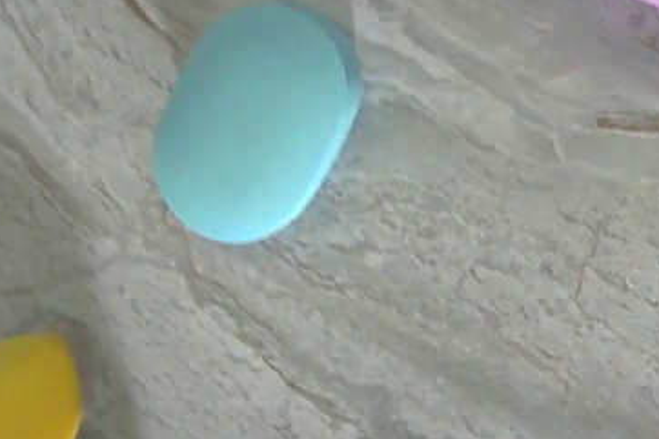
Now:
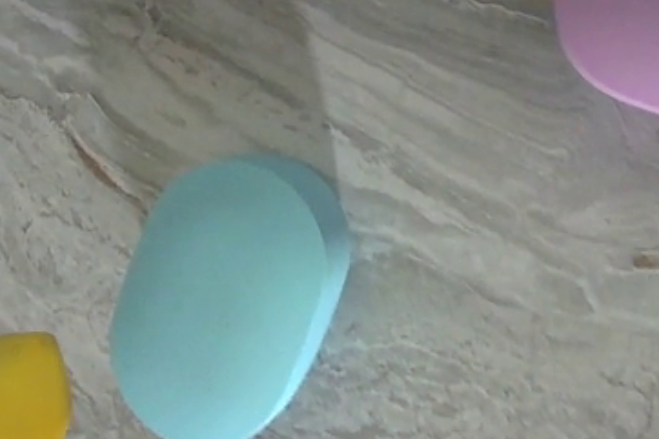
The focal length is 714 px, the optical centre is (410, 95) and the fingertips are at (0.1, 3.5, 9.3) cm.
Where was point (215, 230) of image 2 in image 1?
[253, 62]
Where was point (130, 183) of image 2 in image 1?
[166, 22]
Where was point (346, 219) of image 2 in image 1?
[360, 68]
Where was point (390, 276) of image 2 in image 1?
[392, 119]
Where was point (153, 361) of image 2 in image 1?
[191, 167]
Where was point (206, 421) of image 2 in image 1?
[233, 220]
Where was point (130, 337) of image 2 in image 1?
[171, 145]
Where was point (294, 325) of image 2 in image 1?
[313, 148]
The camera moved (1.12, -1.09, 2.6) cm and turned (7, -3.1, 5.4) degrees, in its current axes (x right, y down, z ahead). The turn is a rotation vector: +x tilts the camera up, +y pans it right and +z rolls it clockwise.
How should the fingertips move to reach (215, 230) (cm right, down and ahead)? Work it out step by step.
In image 1: (253, 62)
Lens distortion: small
Without the rotation = (253, 62) rotated by (-7, 3.1, -5.4) degrees = (294, 162)
Shift in x = 294 - 215 = 79 px
Pixels from centre = 294 - 410 = -116 px
Depth = (focal length · move right - pixels from centre · move ahead) / shift = (714 · 1.12 - (-116) · 2.6) / 79 = (799.68 - (-301.6)) / 79 = 1101.28 / 79 = 13.9 cm
Right of the camera = (x - centre x) · depth / focal length = (215 - 410) · 13.9 / 714 = -3.8 cm
Down from the camera = (y - centre y) · depth / focal length = (230 - 95) · 13.9 / 714 = 2.6 cm
From the fingertips = (right, down, depth) - fingertips = (-3.8, 2.6, 13.9) - (0.1, 3.5, 9.3) = (-3.9, -0.9, 4.6) cm
Between the fingers? no
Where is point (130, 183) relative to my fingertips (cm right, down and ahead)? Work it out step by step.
In image 1: (166, 22)
Lens distortion: small
Without the rotation = (166, 22) rotated by (-7, 3.1, -5.4) degrees = (207, 131)
Shift in x = 207 - 130 = 77 px
Pixels from centre = 207 - 410 = -203 px
Depth = (focal length · move right - pixels from centre · move ahead) / shift = (714 · 1.12 - (-203) · 2.6) / 77 = (799.68 - (-527.8)) / 77 = 1327.48 / 77 = 17.2 cm
Right of the camera = (x - centre x) · depth / focal length = (130 - 410) · 17.2 / 714 = -6.7 cm
Down from the camera = (y - centre y) · depth / focal length = (183 - 95) · 17.2 / 714 = 2.1 cm
From the fingertips = (right, down, depth) - fingertips = (-6.7, 2.1, 17.2) - (0.1, 3.5, 9.3) = (-6.8, -1.4, 7.9) cm
Between the fingers? no
